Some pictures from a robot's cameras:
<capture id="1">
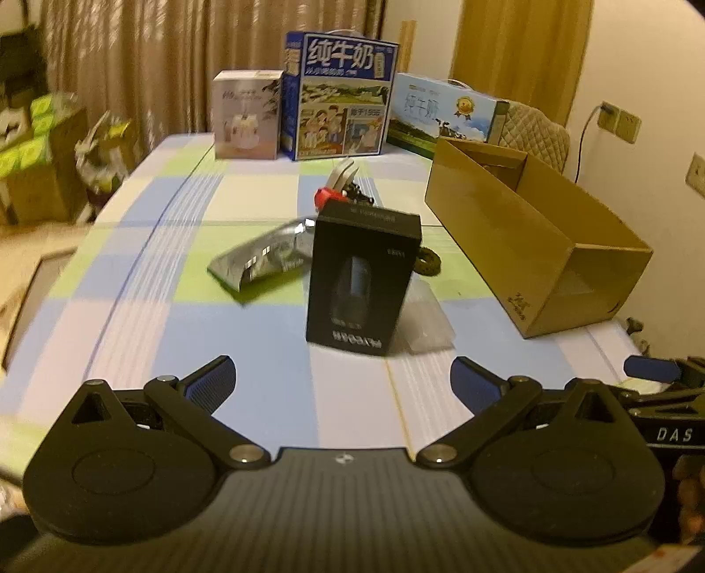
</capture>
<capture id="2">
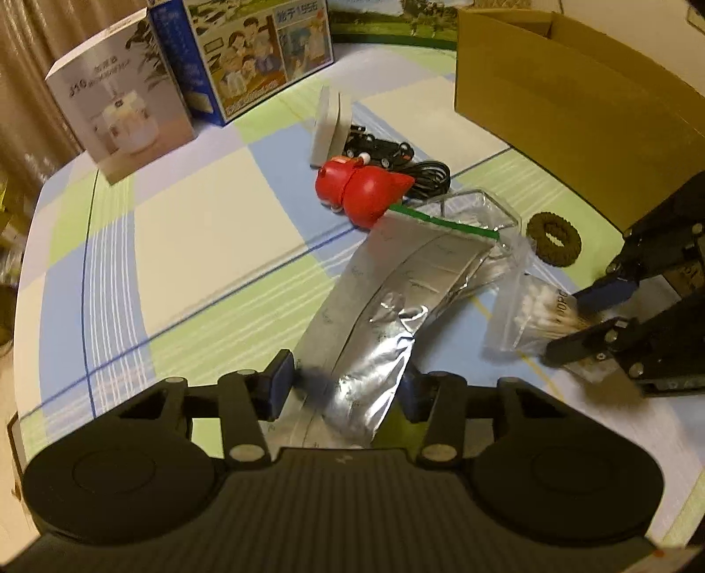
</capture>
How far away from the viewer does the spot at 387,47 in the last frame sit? Close to 47.7 cm.
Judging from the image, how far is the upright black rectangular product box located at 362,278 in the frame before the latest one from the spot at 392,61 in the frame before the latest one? Somewhere around 59.3 cm.
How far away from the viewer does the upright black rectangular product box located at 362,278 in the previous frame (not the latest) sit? 26.2 cm.
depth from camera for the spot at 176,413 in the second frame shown 7.0 cm.
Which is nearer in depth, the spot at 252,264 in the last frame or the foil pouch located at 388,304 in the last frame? The foil pouch located at 388,304 in the last frame is closer to the camera.
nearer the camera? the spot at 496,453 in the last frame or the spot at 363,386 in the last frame It looks like the spot at 496,453 in the last frame is nearer.
